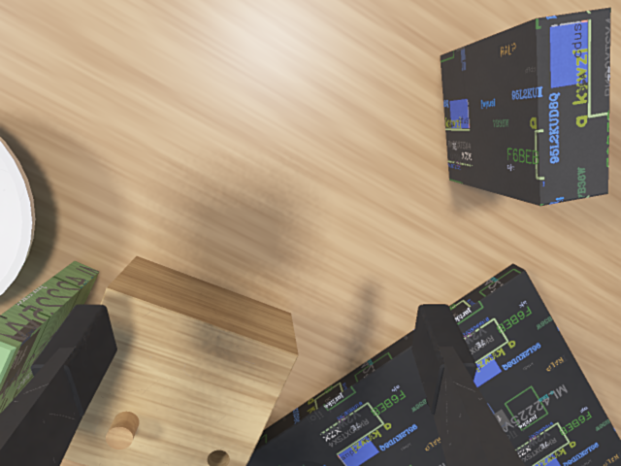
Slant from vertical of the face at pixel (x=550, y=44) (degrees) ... 90°
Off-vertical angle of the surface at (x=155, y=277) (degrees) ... 0°
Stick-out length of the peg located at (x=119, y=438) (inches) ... 0.3 inches
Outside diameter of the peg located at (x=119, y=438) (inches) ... 0.3 inches
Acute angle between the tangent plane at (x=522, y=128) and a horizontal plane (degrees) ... 90°
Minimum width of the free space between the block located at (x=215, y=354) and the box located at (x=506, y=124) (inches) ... 3.5 inches
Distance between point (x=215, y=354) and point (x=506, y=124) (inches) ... 4.7 inches
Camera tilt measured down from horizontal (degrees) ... 75°
